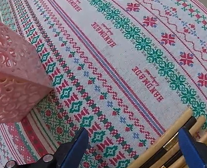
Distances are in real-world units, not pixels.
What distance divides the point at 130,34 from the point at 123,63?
0.03m

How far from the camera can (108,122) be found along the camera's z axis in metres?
0.13

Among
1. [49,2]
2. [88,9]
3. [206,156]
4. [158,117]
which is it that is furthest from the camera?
[49,2]

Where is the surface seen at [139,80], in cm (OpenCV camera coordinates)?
(3.4, -0.4, 13.2)

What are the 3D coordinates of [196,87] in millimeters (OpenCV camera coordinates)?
(91, 2, 119)

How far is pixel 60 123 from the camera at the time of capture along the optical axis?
14.0 cm

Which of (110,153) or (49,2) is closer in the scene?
(110,153)

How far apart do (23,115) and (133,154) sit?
0.424ft

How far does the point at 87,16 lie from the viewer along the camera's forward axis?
0.522 feet

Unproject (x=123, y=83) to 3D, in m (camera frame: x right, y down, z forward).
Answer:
(0.019, -0.001, 0.135)

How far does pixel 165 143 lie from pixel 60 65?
13.4cm

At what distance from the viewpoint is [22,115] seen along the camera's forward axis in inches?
5.65

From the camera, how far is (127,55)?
0.456ft

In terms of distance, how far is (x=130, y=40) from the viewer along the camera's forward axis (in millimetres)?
141

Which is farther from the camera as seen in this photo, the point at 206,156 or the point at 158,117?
the point at 158,117

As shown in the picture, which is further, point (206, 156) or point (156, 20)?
point (156, 20)

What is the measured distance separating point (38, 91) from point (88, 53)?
2.50 inches

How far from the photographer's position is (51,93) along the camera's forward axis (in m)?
0.15

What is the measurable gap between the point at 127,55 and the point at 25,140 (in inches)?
6.09

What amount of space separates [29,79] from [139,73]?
3.98 inches

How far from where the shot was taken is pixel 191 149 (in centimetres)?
7.3

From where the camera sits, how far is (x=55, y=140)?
138 mm

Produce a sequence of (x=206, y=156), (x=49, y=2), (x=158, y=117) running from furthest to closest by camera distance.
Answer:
(x=49, y=2), (x=158, y=117), (x=206, y=156)
